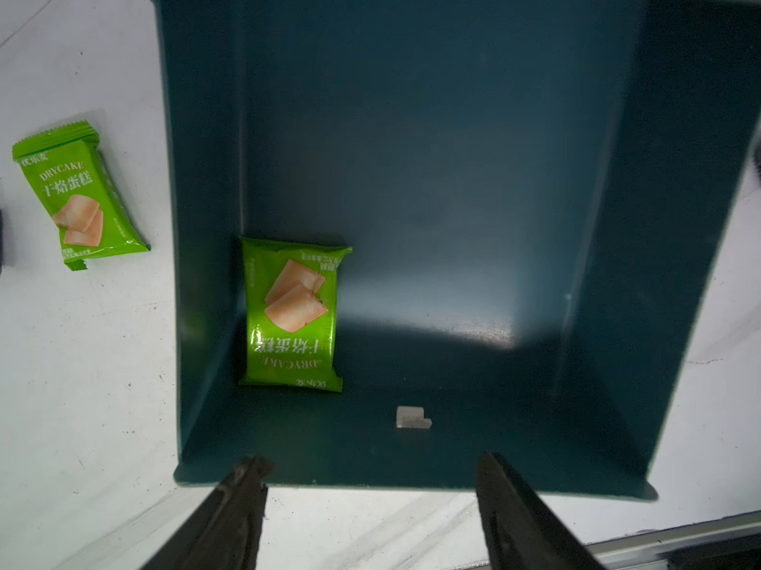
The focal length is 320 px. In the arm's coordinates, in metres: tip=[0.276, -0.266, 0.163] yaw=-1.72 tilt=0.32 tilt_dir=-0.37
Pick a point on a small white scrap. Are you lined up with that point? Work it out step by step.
Small white scrap: at (421, 422)
Spot straight below the gripper: (347, 352)
Error right in the picture ≈ 0.035 m
Error up in the picture ≈ -0.023 m
Picture right, in the arm's axes = (cos(yaw), sin(yaw)) = (cos(-1.72), sin(-1.72)) = (-0.149, -0.989)
Picture up, in the arm's axes = (-sin(yaw), cos(yaw)) = (0.989, -0.149)
Move = error right · picture right + error up · picture up = 0.035 · (-0.149, -0.989) + (-0.023) · (0.989, -0.149) = (-0.028, -0.031) m
New position = tip + move = (0.276, -0.266) + (-0.028, -0.031) = (0.248, -0.297) m
Length of the move = √((-0.028)² + (-0.031)²) = 0.042 m
Lined up (within 0.02 m)? 0.042 ≥ 0.02, so no
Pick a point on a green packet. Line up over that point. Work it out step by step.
Green packet: at (59, 159)
Spot straight below the gripper: (347, 352)
Error right in the picture ≈ -0.178 m
Error up in the picture ≈ 0.107 m
Picture right, in the arm's axes = (cos(yaw), sin(yaw)) = (cos(-1.72), sin(-1.72)) = (-0.149, -0.989)
Picture up, in the arm's axes = (-sin(yaw), cos(yaw)) = (0.989, -0.149)
Move = error right · picture right + error up · picture up = -0.178 · (-0.149, -0.989) + 0.107 · (0.989, -0.149) = (0.132, 0.160) m
New position = tip + move = (0.276, -0.266) + (0.132, 0.160) = (0.408, -0.106) m
Length of the move = √(0.132² + 0.160²) = 0.207 m
Lined up to begin with (within 0.02 m)? 0.207 ≥ 0.02, so no
